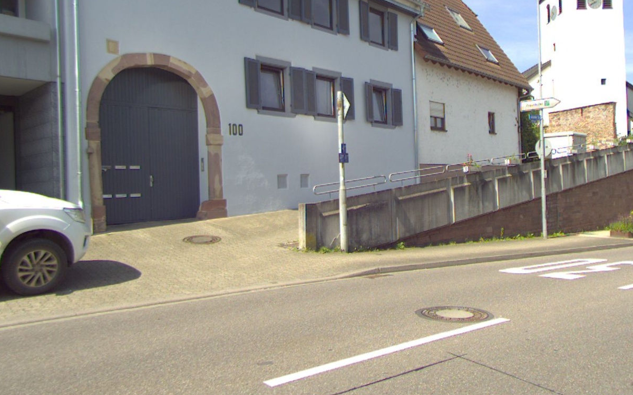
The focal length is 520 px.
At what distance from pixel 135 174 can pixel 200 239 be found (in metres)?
3.08

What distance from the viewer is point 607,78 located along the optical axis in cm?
5243

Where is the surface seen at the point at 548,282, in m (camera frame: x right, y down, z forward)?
(3.55, 1.24, 7.86)

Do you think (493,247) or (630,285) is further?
(493,247)

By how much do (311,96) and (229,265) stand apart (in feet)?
27.4

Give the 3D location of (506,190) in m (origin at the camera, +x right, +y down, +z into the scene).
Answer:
(6.15, -0.22, 16.58)

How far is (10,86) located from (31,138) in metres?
1.17

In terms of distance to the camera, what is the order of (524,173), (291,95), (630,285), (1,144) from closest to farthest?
(630,285)
(1,144)
(291,95)
(524,173)

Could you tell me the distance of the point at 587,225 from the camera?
22.0 m

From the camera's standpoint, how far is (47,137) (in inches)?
443

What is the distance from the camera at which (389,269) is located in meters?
9.24

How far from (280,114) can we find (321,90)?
242 centimetres

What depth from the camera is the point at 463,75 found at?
77.0 feet

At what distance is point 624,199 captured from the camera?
25549 mm

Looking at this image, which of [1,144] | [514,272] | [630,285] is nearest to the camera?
[630,285]

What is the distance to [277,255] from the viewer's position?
994 cm

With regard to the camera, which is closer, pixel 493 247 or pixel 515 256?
pixel 515 256

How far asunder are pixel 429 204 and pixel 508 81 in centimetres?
1552

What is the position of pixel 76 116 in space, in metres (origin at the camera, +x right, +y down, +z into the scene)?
(-5.10, -1.68, 11.21)

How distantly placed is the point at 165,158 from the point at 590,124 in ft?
124

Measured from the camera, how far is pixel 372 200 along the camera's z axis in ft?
39.9

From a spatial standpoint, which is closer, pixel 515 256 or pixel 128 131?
pixel 515 256

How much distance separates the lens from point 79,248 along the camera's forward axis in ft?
24.8
